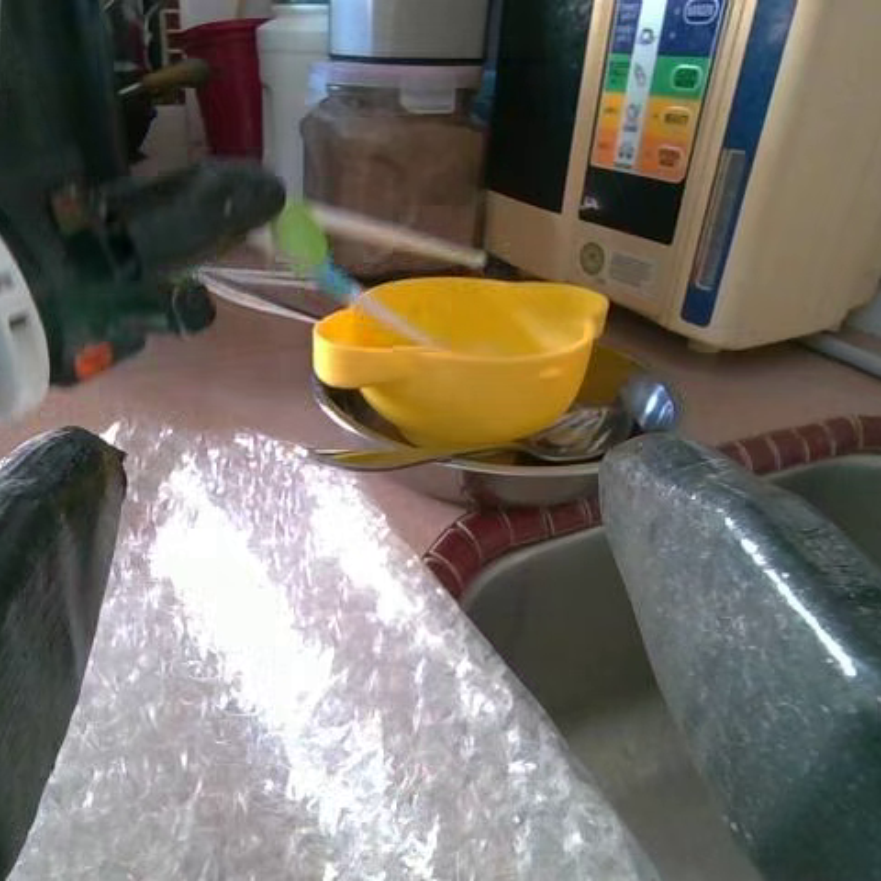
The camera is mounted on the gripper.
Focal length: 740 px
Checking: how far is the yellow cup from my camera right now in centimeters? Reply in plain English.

The camera depth at the yellow cup is 27.5 centimeters.

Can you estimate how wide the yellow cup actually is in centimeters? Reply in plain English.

The width across the yellow cup works out to 10.8 centimeters.

